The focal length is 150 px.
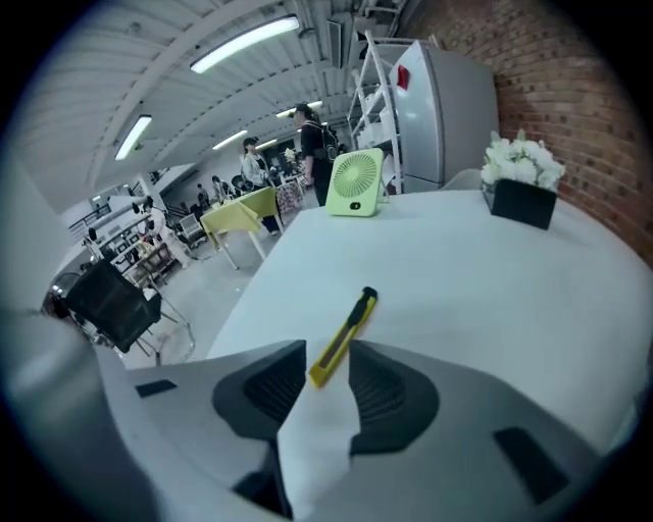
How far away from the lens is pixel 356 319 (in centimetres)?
13.4

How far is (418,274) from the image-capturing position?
16.6 cm

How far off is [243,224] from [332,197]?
1359 millimetres

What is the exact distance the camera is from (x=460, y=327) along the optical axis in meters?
0.105

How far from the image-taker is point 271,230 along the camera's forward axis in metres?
2.558

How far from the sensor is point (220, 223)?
1417 mm

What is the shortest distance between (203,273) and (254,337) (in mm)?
2723

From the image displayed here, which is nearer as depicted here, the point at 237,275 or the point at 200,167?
the point at 237,275

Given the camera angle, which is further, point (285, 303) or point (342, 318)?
point (285, 303)

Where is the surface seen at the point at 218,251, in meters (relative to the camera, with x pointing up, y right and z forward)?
(0.245, -2.177, 2.705)

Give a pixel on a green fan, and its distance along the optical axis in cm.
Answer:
(355, 184), 32.6 cm

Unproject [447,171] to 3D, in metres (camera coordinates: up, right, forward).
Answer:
(0.538, 0.697, 0.693)

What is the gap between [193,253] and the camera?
3.232 meters

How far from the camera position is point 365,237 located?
259mm

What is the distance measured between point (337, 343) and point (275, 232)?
8.725 ft

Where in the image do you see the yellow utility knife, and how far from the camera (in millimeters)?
(345, 335), 126 millimeters

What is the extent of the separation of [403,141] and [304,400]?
4.910 ft

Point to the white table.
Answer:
[489,297]

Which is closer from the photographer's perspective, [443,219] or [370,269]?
[370,269]

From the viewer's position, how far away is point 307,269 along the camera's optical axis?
8.72 inches
